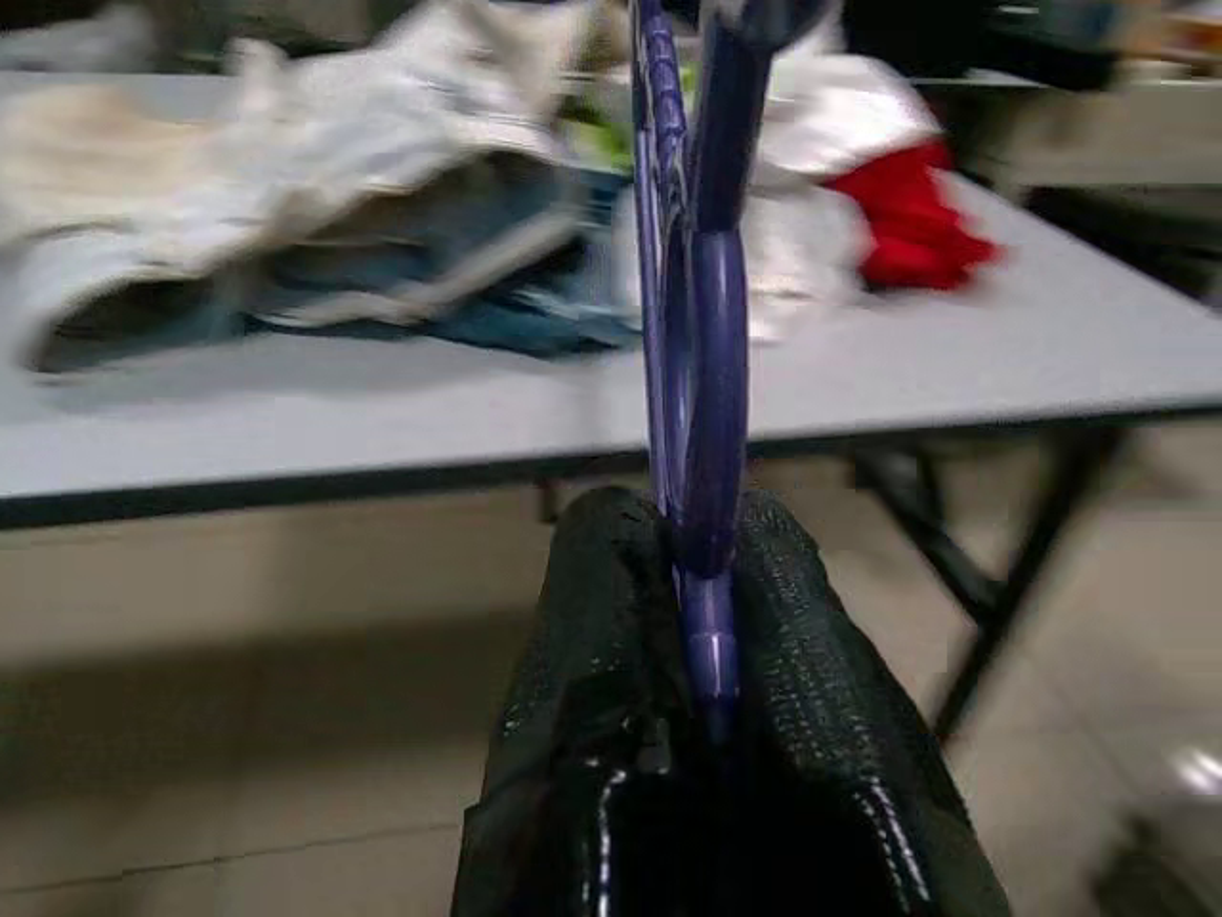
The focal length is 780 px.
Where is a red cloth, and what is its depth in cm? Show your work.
Location: (923, 243)
Edges: (878, 159), (943, 288)
Size in pixels = √((943 − 878)² + (288 − 159)²) = 144 px
Actual size ≈ 8.6 cm
Distance from the camera = focal length × actual size / size in pixels = 780 × 8.6 / 144 = 46.6 cm
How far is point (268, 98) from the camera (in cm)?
48.9
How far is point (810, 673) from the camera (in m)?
0.06
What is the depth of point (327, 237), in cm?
34.3
